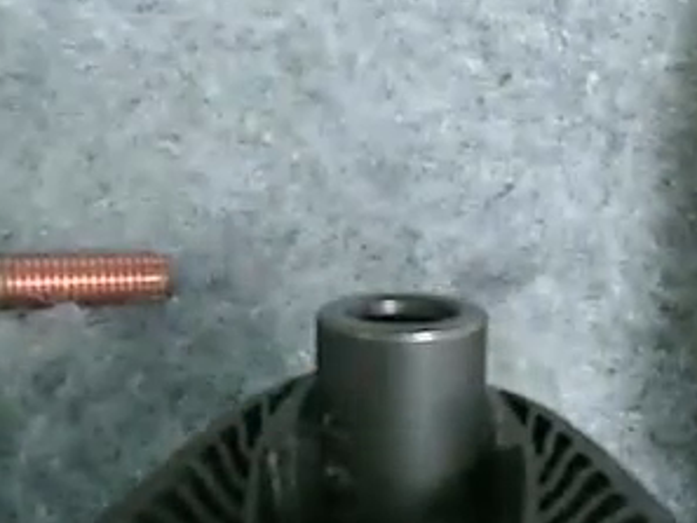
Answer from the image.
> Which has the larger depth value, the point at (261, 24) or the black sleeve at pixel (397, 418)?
Of the point at (261, 24) and the black sleeve at pixel (397, 418), the one with the larger depth is the point at (261, 24).
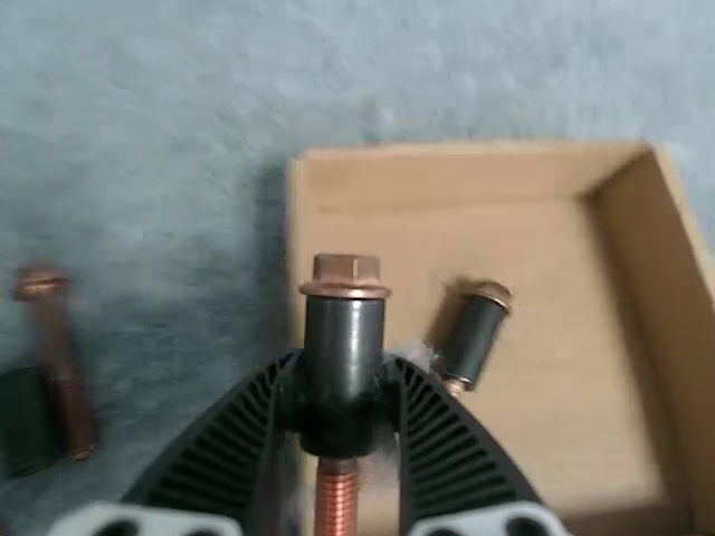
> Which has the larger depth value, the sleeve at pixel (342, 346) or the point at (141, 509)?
Of the sleeve at pixel (342, 346) and the point at (141, 509), the one with the larger depth is the sleeve at pixel (342, 346).
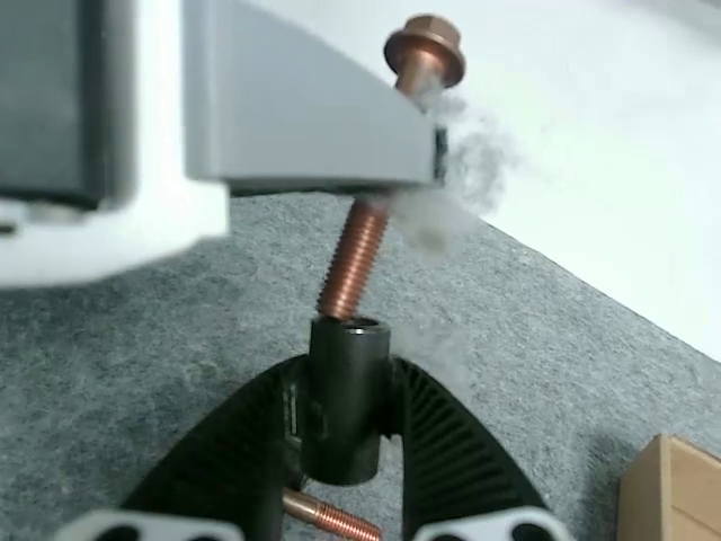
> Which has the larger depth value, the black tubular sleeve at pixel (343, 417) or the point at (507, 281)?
Of the black tubular sleeve at pixel (343, 417) and the point at (507, 281), the one with the larger depth is the point at (507, 281).
